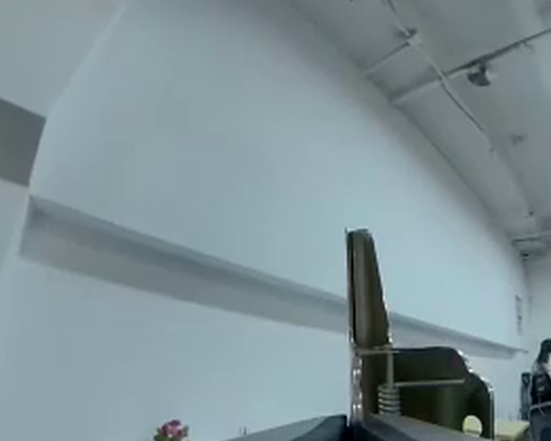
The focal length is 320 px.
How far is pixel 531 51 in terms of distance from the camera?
1837 mm

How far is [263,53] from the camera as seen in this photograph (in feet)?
5.27

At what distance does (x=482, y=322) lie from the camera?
263.5 cm

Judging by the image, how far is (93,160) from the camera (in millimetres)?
1008

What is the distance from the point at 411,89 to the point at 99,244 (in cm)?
226.4

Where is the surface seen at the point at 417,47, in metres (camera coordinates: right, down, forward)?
(0.842, -1.130, 1.789)

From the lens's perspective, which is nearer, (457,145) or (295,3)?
(295,3)

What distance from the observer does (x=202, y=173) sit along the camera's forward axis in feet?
4.06

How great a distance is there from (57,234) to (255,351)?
35.26 inches

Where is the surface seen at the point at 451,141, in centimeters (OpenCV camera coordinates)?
(157.9, -77.5, 263.7)

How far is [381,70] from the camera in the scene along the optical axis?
2.17 meters

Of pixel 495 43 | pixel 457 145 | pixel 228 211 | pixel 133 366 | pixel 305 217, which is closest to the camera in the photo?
pixel 133 366

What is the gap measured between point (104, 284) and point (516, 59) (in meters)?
2.98

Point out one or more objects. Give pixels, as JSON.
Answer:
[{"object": "thin strip", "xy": [362, 284]}]

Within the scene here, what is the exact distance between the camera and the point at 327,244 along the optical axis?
1544mm

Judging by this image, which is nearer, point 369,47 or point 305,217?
point 305,217

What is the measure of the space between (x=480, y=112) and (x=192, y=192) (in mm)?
2602

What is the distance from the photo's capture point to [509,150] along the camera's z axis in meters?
2.79
